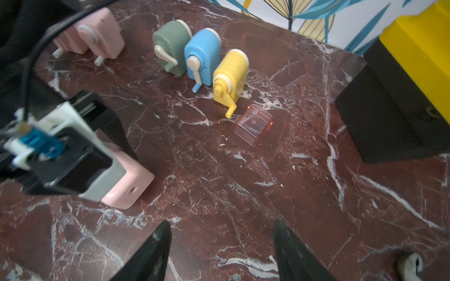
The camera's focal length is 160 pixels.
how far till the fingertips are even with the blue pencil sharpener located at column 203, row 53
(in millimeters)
261 millimeters.
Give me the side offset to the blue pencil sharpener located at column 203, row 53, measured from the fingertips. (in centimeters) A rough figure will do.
3 centimeters left.
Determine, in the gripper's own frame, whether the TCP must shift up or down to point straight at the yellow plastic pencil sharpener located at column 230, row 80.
Up.
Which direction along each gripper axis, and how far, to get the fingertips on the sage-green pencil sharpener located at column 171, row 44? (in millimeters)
96 millimeters left, 103 millimeters up, 279 millimeters forward.
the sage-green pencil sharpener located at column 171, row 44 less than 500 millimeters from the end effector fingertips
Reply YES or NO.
YES.
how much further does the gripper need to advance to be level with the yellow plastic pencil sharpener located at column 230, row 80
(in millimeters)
216 millimeters.
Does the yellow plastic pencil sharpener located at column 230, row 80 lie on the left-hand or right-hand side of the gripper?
Right.
